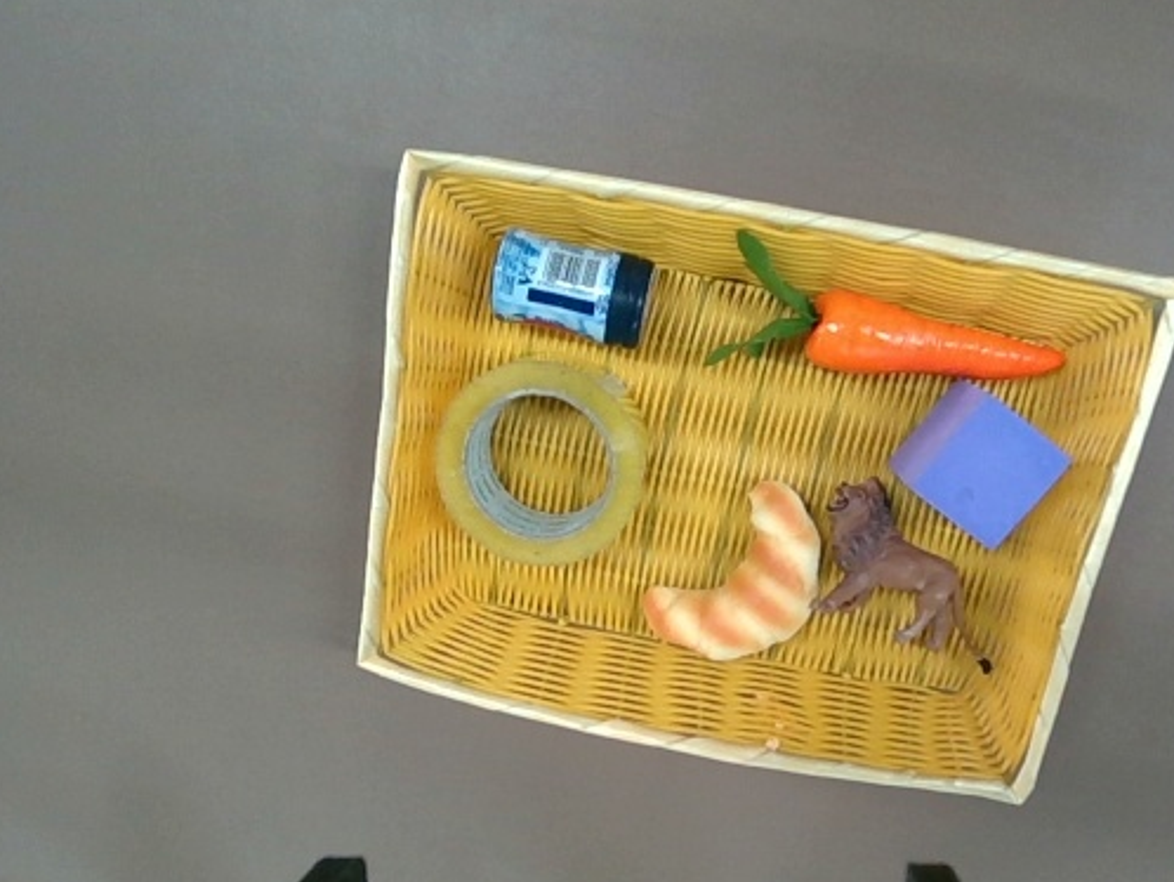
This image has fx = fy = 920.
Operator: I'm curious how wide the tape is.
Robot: 10.9 centimetres
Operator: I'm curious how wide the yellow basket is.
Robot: 37.7 centimetres
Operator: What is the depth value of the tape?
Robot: 50.1 centimetres
